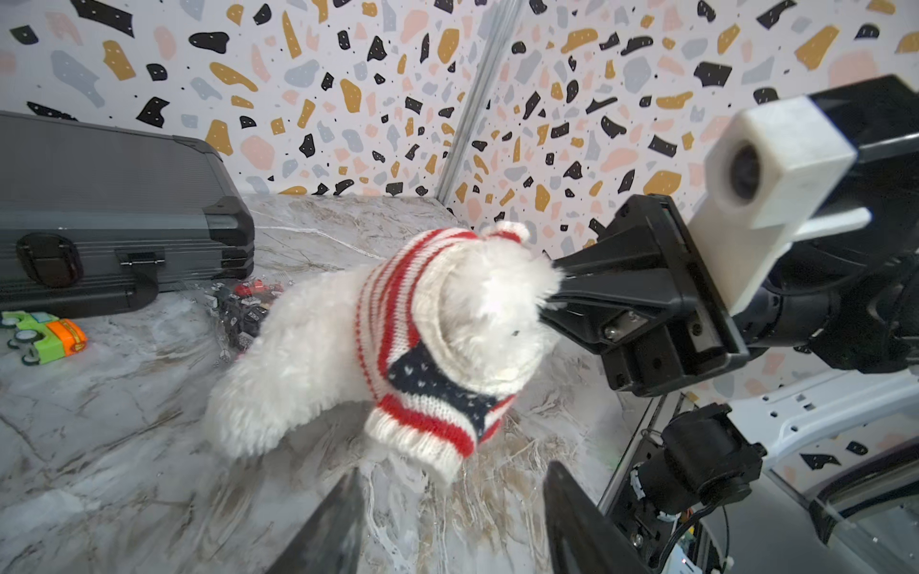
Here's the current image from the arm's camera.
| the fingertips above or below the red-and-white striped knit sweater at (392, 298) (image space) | below |
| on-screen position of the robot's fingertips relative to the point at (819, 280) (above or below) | below |
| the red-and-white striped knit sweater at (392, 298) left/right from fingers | left: 3 cm |
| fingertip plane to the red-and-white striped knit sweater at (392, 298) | 7 cm |
